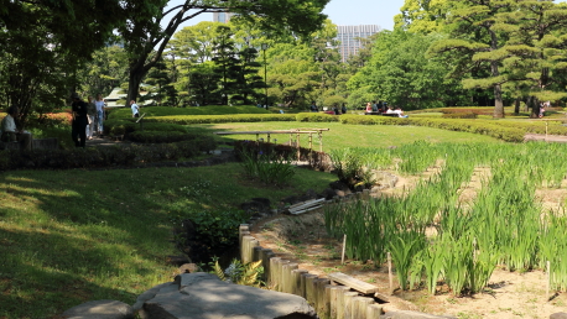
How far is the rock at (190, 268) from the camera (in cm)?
746.7
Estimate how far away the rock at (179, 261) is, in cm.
793.8
